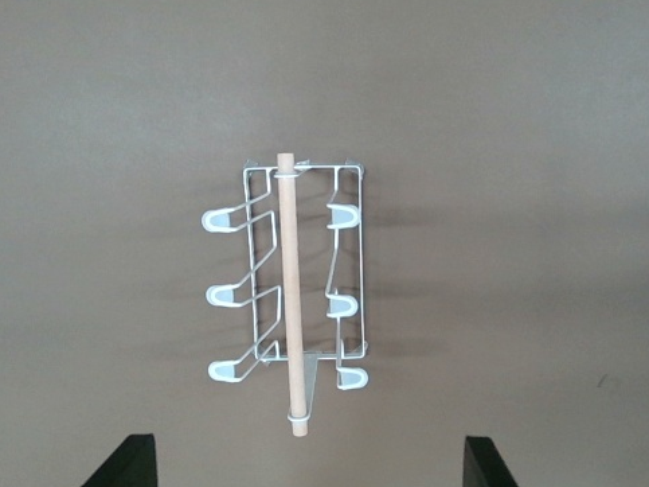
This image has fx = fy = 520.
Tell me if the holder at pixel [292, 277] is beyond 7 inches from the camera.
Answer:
yes
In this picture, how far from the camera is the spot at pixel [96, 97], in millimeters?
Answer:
597 millimeters
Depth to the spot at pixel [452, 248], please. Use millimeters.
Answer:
605 millimeters
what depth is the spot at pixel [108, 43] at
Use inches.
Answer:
23.1 inches
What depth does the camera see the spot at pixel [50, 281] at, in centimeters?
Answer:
63.6 centimeters
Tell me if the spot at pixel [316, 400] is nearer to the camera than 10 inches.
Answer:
no
